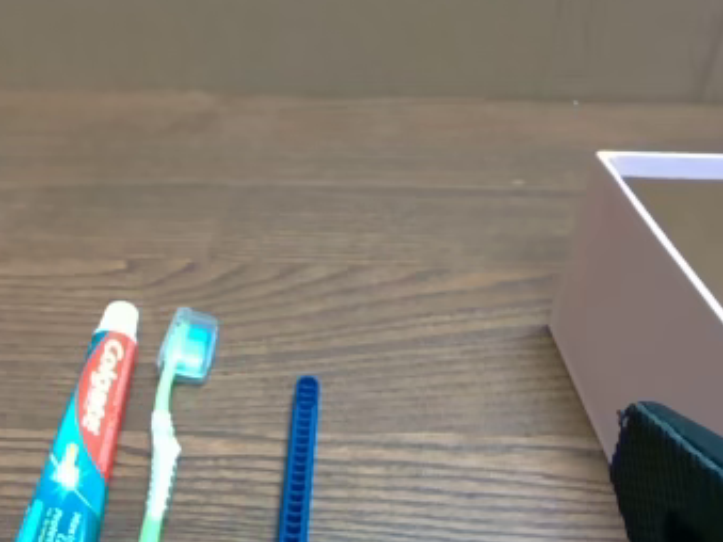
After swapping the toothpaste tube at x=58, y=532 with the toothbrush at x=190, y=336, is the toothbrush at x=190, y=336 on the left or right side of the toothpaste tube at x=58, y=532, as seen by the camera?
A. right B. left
B
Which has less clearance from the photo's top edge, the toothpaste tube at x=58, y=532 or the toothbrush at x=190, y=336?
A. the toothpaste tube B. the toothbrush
B
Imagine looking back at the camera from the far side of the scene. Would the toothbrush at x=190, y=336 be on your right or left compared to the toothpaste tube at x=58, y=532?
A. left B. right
A
